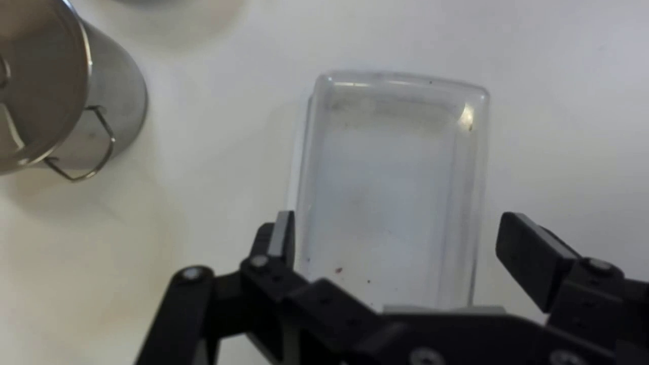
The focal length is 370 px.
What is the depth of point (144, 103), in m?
0.235
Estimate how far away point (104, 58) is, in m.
0.188
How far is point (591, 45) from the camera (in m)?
0.231
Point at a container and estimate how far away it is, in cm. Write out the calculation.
Pixel: (388, 174)
Endpoints: (292, 182), (481, 200)
Apparent span = sqrt((481 - 292)^2 + (200 - 182)^2) = 190 px
Actual span ≈ 11.7 cm
Depth = focal length * actual span / apparent span = 370 * 11.7 / 190 = 22.8 cm
